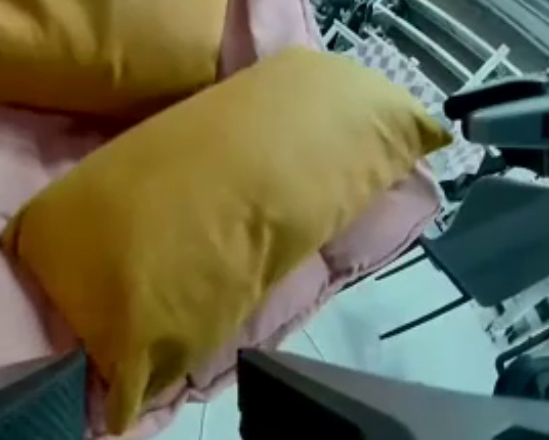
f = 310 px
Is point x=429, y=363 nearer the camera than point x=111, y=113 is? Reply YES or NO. NO
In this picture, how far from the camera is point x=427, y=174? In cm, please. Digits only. 35.1
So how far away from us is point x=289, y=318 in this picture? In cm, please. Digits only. 31.8
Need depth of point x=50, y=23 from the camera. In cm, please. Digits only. 16.3
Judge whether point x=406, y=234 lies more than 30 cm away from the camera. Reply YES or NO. YES
